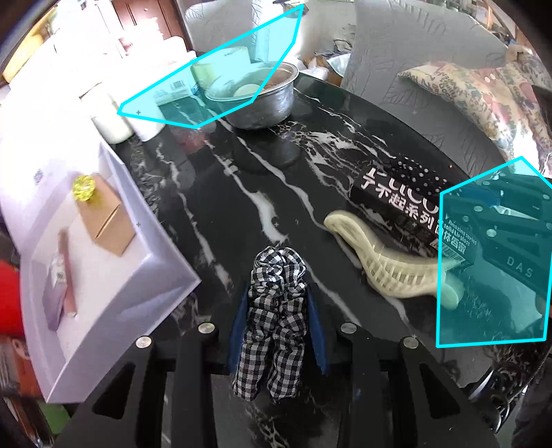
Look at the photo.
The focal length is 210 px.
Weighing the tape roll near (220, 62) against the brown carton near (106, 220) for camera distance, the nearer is the brown carton.
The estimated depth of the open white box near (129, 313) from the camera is 104 mm.
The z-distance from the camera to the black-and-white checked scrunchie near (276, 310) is 102 mm.
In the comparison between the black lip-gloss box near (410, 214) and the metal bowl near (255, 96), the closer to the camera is the black lip-gloss box.
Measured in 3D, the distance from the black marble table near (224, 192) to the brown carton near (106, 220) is 107 mm.
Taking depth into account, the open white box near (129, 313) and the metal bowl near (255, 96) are 190 mm apart.
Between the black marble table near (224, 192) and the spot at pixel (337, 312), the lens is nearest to the spot at pixel (337, 312).
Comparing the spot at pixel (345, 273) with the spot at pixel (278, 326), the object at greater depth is the spot at pixel (345, 273).
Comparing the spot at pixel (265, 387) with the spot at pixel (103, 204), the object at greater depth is the spot at pixel (103, 204).
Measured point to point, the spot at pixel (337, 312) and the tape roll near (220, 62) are 368 mm apart.
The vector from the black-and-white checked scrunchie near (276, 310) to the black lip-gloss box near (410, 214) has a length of 111 mm.
